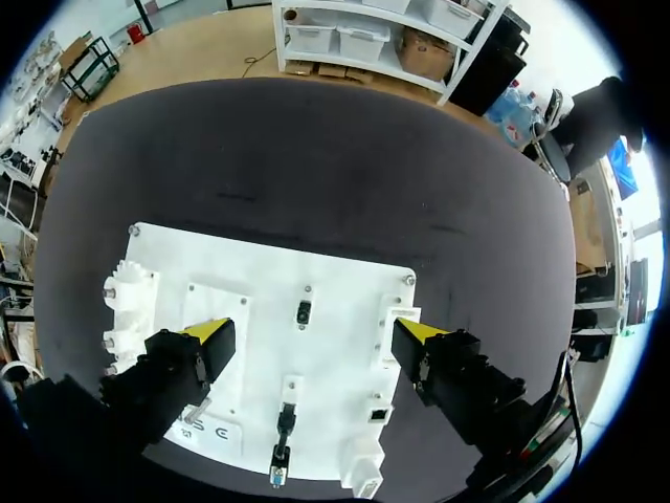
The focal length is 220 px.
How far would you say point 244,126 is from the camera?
0.211 metres

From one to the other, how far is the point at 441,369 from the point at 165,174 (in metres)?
0.285

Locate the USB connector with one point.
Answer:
(303, 311)

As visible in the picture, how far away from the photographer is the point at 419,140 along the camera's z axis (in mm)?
222

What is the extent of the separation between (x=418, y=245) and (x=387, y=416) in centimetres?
16.1

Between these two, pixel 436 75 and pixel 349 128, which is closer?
pixel 349 128

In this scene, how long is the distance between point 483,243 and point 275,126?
266mm

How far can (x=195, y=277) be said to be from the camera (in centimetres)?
17.3

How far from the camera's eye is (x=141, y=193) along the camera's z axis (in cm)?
19.0

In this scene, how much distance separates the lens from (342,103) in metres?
0.225

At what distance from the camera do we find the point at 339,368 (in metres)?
0.167

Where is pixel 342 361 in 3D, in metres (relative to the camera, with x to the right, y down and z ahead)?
(0.017, 0.098, 0.168)

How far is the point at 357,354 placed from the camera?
0.557 ft

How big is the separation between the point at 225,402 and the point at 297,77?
1.468 m

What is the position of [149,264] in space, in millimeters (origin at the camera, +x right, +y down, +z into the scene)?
(-174, 20, 171)

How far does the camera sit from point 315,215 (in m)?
0.197

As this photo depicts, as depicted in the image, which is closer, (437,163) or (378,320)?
(378,320)

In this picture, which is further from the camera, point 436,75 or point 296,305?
point 436,75
